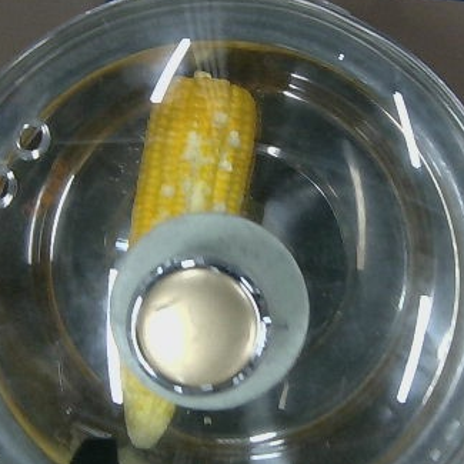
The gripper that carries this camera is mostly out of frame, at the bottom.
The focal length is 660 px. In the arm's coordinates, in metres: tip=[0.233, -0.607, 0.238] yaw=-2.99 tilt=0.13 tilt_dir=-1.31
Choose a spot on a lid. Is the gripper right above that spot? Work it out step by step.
Lid: pixel (313, 397)
Spot straight below the gripper: (297, 318)
Error right in the picture ≈ 0.006 m
Error up in the picture ≈ -0.032 m
Picture right, in the arm's axes = (cos(yaw), sin(yaw)) = (cos(-2.99), sin(-2.99)) = (-0.989, -0.151)
Picture up, in the arm's axes = (-sin(yaw), cos(yaw)) = (0.151, -0.989)
Move = error right × picture right + error up × picture up = 0.006 × (-0.989, -0.151) + (-0.032) × (0.151, -0.989) = (-0.011, 0.031) m
Target = tip + move = (0.233, -0.607) + (-0.011, 0.031) = (0.222, -0.576) m
Length of the move = √((-0.011)² + 0.031²) = 0.033 m
Lined up (within 0.02 m)? 0.033 ≥ 0.02, so no
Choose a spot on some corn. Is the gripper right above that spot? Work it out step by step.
Corn: pixel (199, 147)
Spot straight below the gripper: (297, 318)
Error right in the picture ≈ -0.045 m
Error up in the picture ≈ 0.090 m
Picture right, in the arm's axes = (cos(yaw), sin(yaw)) = (cos(-2.99), sin(-2.99)) = (-0.989, -0.151)
Picture up, in the arm's axes = (-sin(yaw), cos(yaw)) = (0.151, -0.989)
Move = error right × picture right + error up × picture up = -0.045 × (-0.989, -0.151) + 0.090 × (0.151, -0.989) = (0.058, -0.082) m
Target = tip + move = (0.233, -0.607) + (0.058, -0.082) = (0.291, -0.689) m
Length of the move = √(0.058² + (-0.082)²) = 0.100 m
Lined up (within 0.02 m)? 0.100 ≥ 0.02, so no
